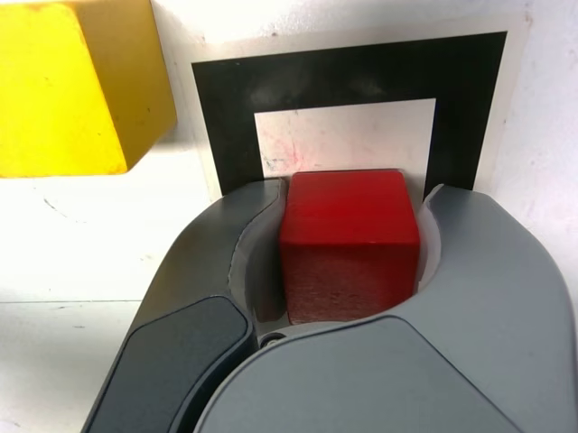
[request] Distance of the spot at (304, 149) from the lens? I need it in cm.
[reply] 13.0 centimeters
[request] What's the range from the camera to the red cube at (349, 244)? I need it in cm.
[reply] 10.1 centimeters
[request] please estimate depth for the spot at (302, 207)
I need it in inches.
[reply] 4.5 inches
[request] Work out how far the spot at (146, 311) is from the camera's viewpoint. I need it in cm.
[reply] 7.4 centimeters
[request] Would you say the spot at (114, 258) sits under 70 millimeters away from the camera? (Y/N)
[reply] N
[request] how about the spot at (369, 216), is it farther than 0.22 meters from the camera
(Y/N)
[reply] N
